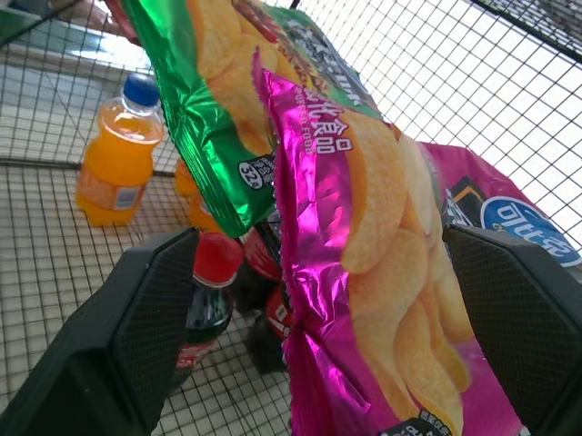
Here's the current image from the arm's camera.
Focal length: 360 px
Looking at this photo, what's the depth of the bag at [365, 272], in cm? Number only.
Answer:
10
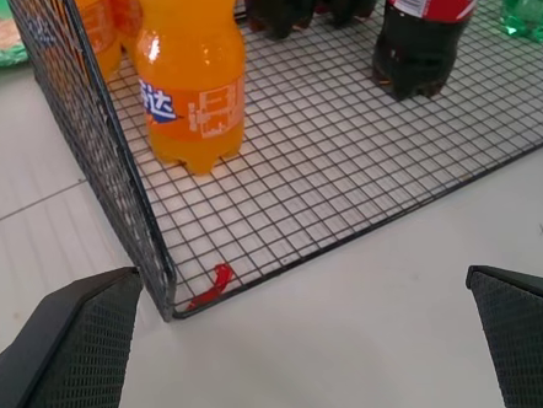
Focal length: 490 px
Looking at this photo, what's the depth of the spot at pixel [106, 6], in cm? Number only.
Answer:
33
